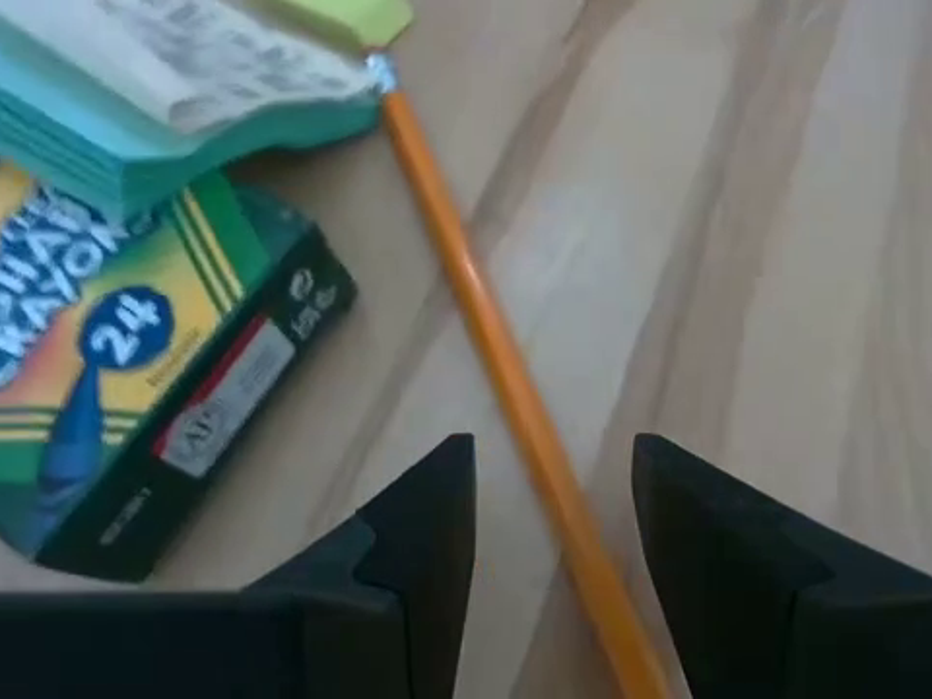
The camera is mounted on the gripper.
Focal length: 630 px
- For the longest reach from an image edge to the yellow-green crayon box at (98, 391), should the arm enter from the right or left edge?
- right
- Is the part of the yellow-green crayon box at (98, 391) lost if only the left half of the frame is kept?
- no
